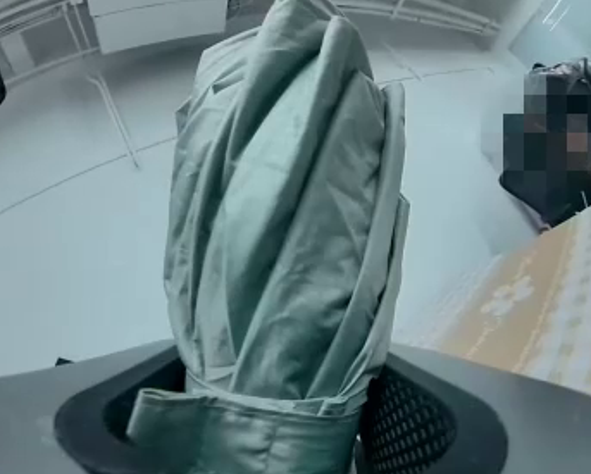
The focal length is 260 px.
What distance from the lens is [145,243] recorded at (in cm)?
105.1

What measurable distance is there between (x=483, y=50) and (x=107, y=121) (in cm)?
573.3

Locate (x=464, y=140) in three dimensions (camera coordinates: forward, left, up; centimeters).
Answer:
(194.2, -145.4, 79.1)

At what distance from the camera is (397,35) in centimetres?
262.0

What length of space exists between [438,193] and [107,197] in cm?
191.2

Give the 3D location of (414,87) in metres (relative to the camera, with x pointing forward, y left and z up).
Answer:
(2.109, -1.136, 1.372)

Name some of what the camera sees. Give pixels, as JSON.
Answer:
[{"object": "umbrella", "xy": [276, 224]}]

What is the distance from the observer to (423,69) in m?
2.336

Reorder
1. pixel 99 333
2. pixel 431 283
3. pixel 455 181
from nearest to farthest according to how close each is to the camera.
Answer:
pixel 99 333, pixel 431 283, pixel 455 181

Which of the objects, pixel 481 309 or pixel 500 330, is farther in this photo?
pixel 481 309

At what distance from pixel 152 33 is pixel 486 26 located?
4.920m

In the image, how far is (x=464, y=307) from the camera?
0.833m

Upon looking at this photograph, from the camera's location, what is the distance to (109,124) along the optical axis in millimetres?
1197

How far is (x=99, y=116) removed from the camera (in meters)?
1.195

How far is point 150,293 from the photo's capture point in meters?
0.986

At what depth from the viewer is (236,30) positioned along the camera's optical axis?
5.925 ft

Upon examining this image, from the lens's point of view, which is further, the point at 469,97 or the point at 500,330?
the point at 469,97

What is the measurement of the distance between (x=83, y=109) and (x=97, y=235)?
88.2cm
